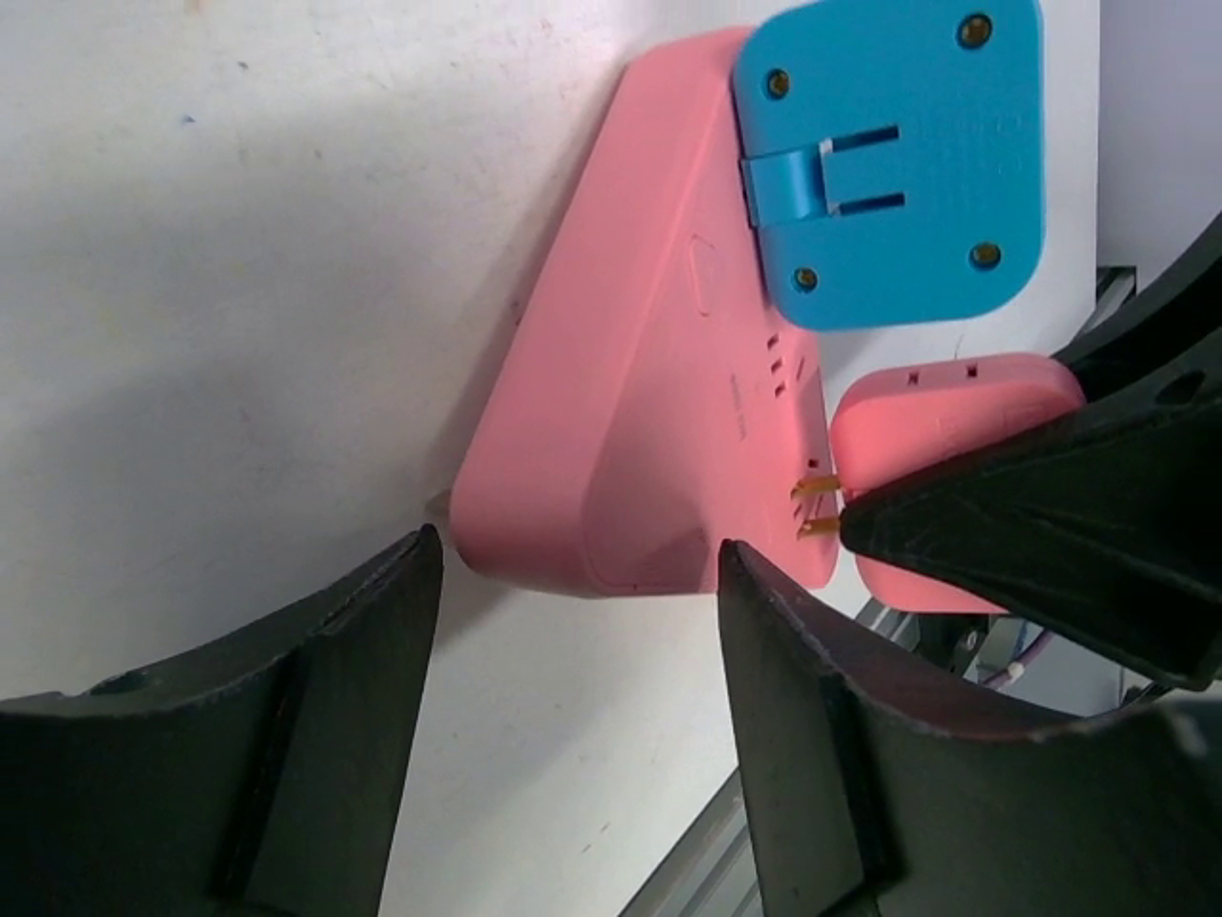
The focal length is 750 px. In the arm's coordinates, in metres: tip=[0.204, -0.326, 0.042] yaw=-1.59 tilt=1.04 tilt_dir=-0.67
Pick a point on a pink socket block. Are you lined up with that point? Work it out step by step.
Pink socket block: pixel (652, 430)
Going straight down, the gripper lands at: (578, 552)
Error right in the picture ≈ 0.002 m
Error up in the picture ≈ 0.025 m
Picture right, in the arm's axes = (cos(yaw), sin(yaw)) = (cos(-1.59), sin(-1.59)) = (-0.019, -1.000)
Picture up, in the arm's axes = (-sin(yaw), cos(yaw)) = (1.000, -0.019)
Move = error right × picture right + error up × picture up = 0.002 × (-0.019, -1.000) + 0.025 × (1.000, -0.019) = (0.025, -0.002) m
New position = tip + move = (0.204, -0.326) + (0.025, -0.002) = (0.229, -0.328) m
Length of the move = √(0.025² + (-0.002)²) = 0.025 m
Lined up (within 0.02 m)? 0.025 ≥ 0.02, so no
